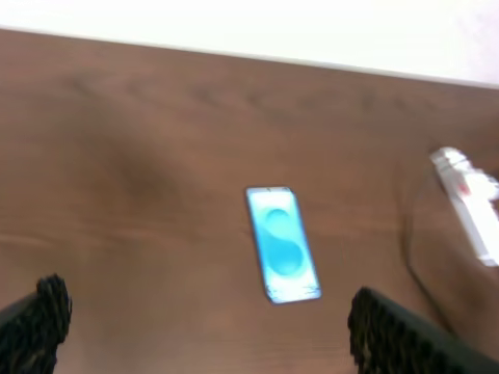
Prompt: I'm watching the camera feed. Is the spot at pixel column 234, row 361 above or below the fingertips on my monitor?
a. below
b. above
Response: a

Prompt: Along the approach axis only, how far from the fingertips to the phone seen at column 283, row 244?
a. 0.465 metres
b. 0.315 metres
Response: b

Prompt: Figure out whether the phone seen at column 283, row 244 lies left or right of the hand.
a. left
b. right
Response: b

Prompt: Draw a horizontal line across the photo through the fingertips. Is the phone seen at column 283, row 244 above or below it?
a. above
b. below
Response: a

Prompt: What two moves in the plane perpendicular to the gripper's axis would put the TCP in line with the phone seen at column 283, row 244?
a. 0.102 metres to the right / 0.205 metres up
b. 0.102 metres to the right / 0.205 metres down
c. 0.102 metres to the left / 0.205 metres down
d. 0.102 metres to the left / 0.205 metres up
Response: b

